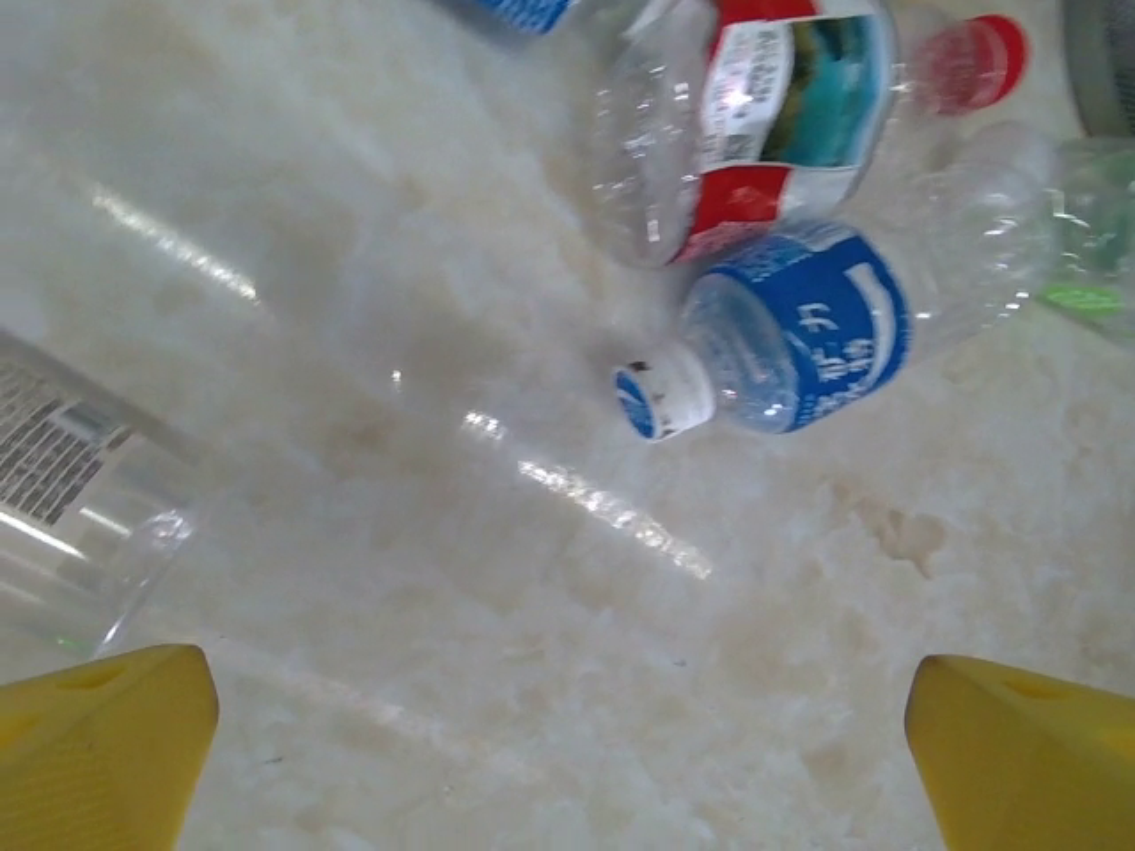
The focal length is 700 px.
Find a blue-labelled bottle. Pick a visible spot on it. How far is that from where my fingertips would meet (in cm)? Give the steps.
Where the fingertips would meet: pixel (561, 686), depth: about 9.4 cm
Blue-labelled bottle: pixel (806, 320), depth: about 21.2 cm
Forward = object depth - fingertip depth = 21.2 - 9.4 = 11.8 cm
Right of the fingertips: about 7.5 cm
Down from the fingertips: about -6.8 cm
Straight-line distance = sqrt(forward^2 + right^2 + down^2) = sqrt(11.8^2 + 7.5^2 + (-6.8)^2) = 15.5 cm
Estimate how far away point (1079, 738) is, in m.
0.068
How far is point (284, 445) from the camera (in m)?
0.230
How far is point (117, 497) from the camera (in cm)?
17.6
